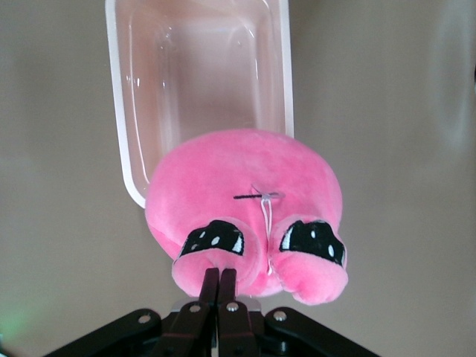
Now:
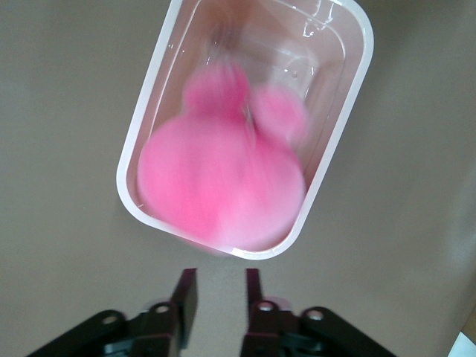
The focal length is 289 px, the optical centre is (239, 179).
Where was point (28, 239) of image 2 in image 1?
[81, 280]
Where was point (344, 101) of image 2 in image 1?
[281, 42]
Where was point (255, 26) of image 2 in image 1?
[187, 19]
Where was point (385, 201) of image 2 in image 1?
[366, 117]
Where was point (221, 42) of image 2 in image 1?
[165, 45]
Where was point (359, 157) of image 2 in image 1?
[326, 89]
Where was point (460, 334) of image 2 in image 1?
out of view
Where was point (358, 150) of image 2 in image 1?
[323, 84]
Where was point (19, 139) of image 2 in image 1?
[39, 200]
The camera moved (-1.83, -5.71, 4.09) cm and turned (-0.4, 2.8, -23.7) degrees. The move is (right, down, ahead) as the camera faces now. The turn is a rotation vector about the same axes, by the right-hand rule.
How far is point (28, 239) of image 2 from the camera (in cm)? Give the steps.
Same point in image 1: (81, 280)
Lens distortion: small
With the camera's turn undone = (81, 280) rotated by (0.4, -2.8, 23.7) degrees = (35, 204)
Parallax in y = 204 - 239 = -35 px
Pixels from centre = 204 - 179 = 25 px
Depth = (focal length * move down - pixels from centre * move ahead) / parallax = (289 * (-5.71) - 25 * 4.09) / (-35) = (-1650.19 - 102.25) / (-35) = -1752.44 / (-35) = 50.1 cm
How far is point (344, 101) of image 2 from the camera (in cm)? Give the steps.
Same point in image 1: (281, 42)
Lens distortion: small
With the camera's turn undone = (281, 42) rotated by (0.4, -2.8, 23.7) degrees = (319, 66)
Parallax in y = 66 - 101 = -35 px
Pixels from centre = 66 - 179 = -113 px
Depth = (focal length * move down - pixels from centre * move ahead) / parallax = (289 * (-5.71) - (-113) * 4.09) / (-35) = (-1650.19 - (-462.17)) / (-35) = -1188.02 / (-35) = 33.9 cm
